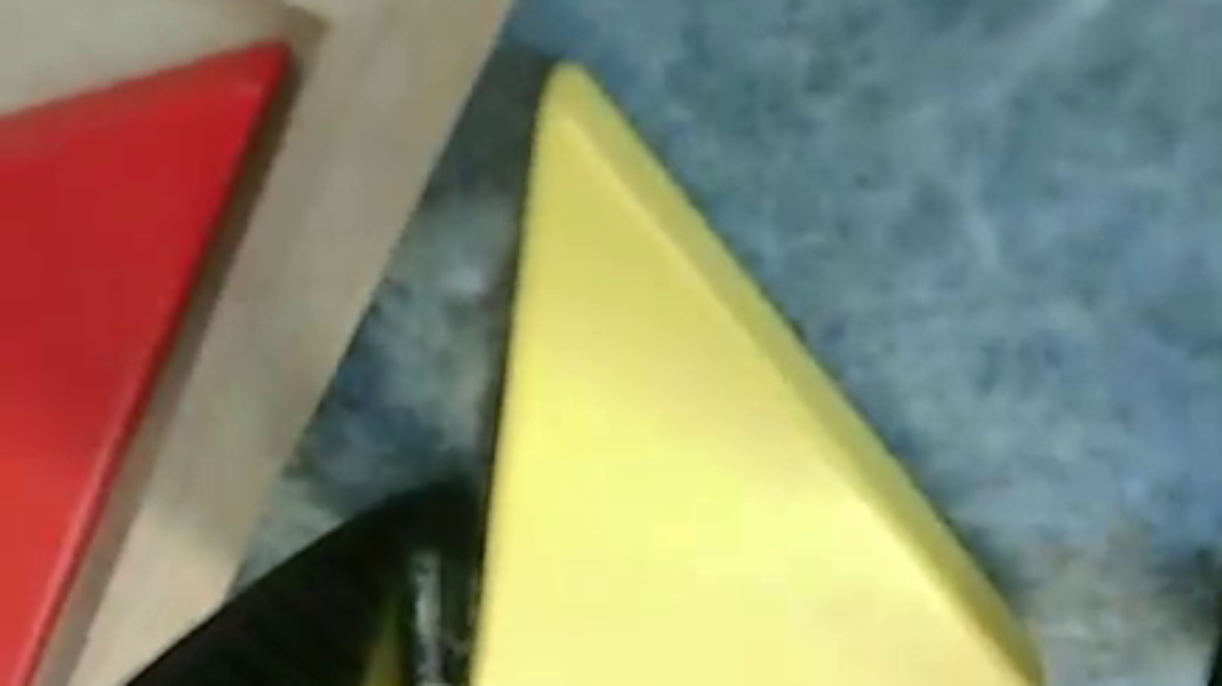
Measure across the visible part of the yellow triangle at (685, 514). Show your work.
Physical size ≈ 3.9 cm
Edges: (489, 492), (960, 545)
Size in the image = sqrt((960 - 489)^2 + (545 - 492)^2) = 474 px
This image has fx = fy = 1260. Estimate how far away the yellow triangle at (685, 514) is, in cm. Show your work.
Depth = focal length * physical size / size in the image = 1260 * 3.9 / 474 = 10.4 cm
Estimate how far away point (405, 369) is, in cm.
10.4
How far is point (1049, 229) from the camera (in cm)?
9.0
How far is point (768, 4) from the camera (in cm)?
8.4
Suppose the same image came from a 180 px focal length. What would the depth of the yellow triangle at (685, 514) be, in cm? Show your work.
Depth = focal length * physical size / size in the image = 180 * 3.9 / 474 = 1.5 cm
